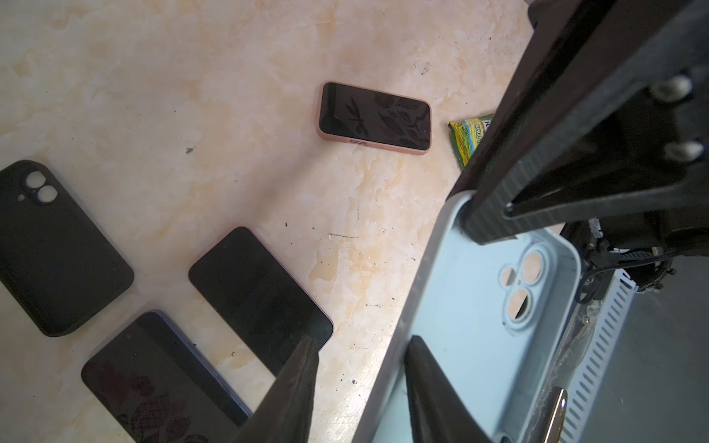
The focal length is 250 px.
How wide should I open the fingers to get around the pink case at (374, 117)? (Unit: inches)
Best guess: 2.9 in.

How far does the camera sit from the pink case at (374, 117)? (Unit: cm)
Looks like 31.7 cm.

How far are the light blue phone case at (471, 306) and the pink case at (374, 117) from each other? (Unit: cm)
Roughly 26.0 cm.

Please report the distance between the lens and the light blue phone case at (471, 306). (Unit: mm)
Depth: 106 mm.

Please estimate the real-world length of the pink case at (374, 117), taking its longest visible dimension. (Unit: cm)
Looks like 15.0 cm.

